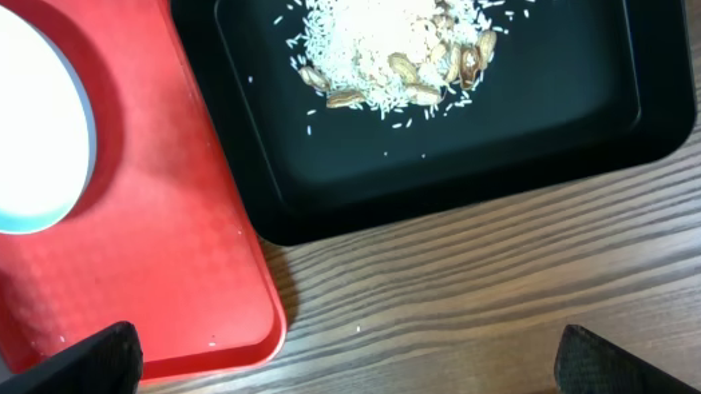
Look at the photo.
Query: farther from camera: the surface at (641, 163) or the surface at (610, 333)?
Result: I'd go with the surface at (610, 333).
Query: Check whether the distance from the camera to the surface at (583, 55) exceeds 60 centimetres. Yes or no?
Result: no
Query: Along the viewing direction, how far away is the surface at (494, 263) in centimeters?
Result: Its depth is about 31.7 centimetres.
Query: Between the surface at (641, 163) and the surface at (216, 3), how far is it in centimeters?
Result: About 28.4 centimetres apart.
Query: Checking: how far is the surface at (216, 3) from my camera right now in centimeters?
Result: 28.7 centimetres or so.
